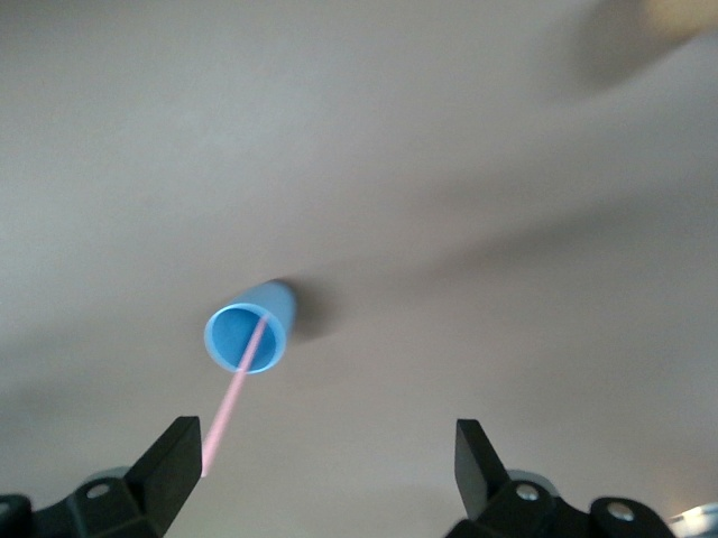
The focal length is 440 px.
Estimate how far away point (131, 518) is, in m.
0.093
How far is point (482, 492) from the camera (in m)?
0.116
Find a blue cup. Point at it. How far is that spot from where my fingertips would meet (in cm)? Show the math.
Where the fingertips would meet: at (333, 428), depth ≈ 16.4 cm
Blue cup: at (230, 327), depth ≈ 48.4 cm
Forward = object depth − fingertip depth = 48.4 − 16.4 = 32.0 cm
Right of the fingertips ≈ -13.6 cm
Down from the fingertips ≈ 0.4 cm
Total distance = √(forward² + right² + down²) = √(32.0² + (-13.6)² + 0.4²) = 34.8 cm
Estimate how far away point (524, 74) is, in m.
0.438
